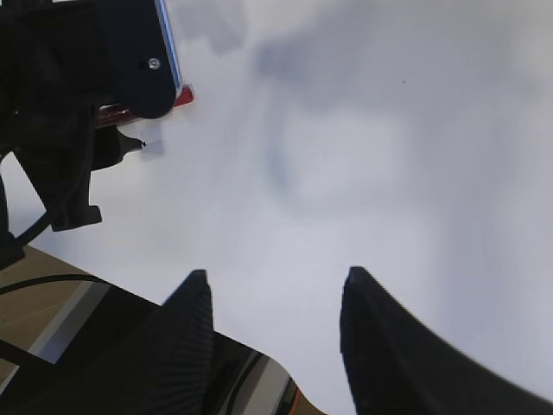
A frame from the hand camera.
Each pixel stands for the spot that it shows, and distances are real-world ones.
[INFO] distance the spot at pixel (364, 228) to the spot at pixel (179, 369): 0.251m
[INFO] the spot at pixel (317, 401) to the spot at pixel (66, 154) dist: 0.269m
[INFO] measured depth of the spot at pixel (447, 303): 0.319m
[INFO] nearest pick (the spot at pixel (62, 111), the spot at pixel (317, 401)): the spot at pixel (62, 111)
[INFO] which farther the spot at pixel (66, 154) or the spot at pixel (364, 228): the spot at pixel (364, 228)
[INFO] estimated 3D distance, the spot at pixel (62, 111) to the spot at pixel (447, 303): 0.283m
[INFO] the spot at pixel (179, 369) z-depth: 0.084m
